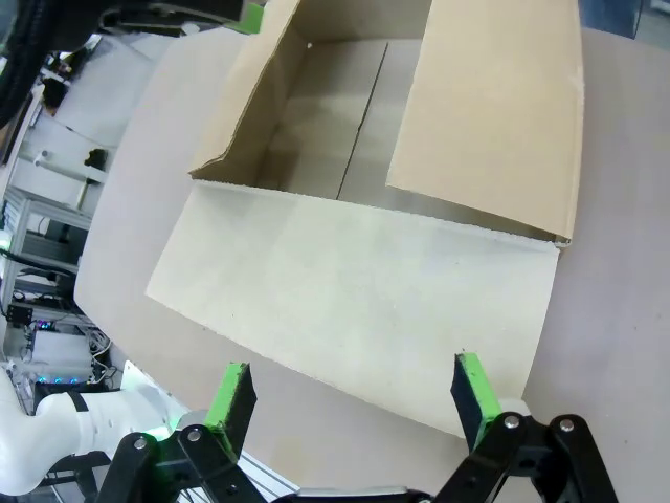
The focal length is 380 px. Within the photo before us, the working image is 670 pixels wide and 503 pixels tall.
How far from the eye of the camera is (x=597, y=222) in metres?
0.281

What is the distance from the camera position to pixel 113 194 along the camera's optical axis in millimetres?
625

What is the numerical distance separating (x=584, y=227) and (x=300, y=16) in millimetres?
401

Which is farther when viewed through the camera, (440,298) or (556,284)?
(556,284)

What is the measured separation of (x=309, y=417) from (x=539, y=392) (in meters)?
0.226

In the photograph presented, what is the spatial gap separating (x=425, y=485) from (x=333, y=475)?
95mm

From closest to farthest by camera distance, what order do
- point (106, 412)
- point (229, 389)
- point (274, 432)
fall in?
point (229, 389) < point (274, 432) < point (106, 412)

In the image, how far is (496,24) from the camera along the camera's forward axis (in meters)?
0.223

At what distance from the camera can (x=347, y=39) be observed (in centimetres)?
43.6

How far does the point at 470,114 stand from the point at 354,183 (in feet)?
0.621

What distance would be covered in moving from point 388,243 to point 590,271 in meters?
0.187

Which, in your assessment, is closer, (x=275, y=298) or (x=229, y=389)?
(x=229, y=389)

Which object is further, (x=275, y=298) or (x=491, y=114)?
(x=275, y=298)

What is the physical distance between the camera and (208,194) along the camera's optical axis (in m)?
0.354

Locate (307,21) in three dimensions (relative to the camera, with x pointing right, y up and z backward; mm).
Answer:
(-37, 302, -416)

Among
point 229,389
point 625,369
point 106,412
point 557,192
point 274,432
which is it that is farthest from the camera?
point 106,412

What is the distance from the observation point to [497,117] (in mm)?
215

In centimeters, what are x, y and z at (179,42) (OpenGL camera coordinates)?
(-32.3, 44.8, -64.8)

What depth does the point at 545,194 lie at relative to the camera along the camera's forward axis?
20.4cm

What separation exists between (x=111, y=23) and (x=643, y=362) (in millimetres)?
461

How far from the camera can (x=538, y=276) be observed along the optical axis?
0.208 metres

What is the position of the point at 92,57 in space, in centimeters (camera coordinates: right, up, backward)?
(-250.4, 208.4, -294.0)

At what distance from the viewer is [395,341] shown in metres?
0.233
